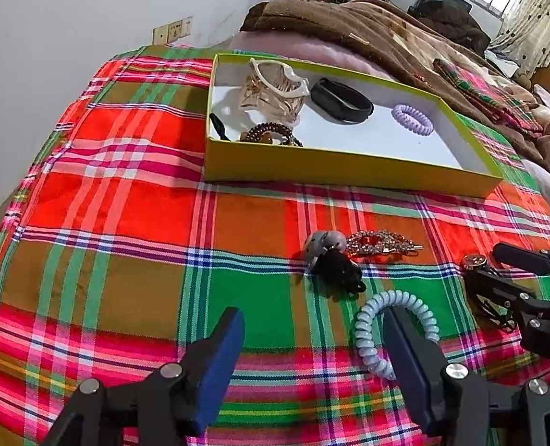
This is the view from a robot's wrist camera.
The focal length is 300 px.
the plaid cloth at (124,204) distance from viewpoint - 164 mm
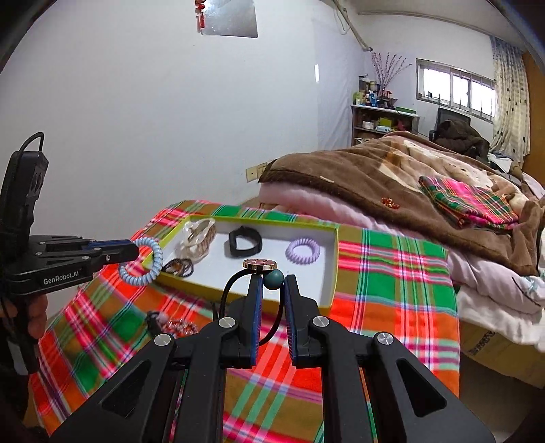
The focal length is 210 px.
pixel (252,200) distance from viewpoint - 1432 mm
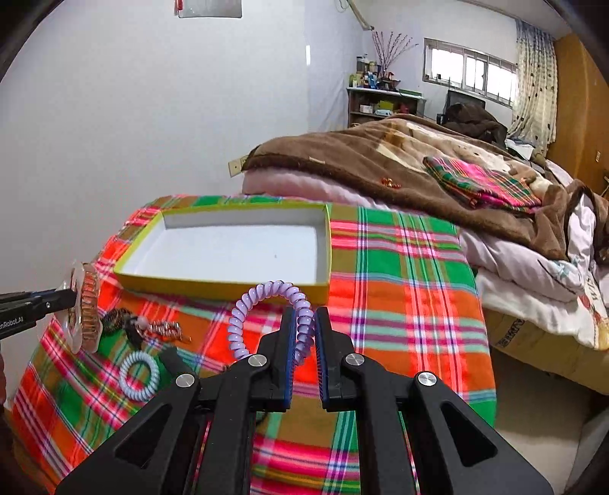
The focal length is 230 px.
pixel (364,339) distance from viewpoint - 205 mm
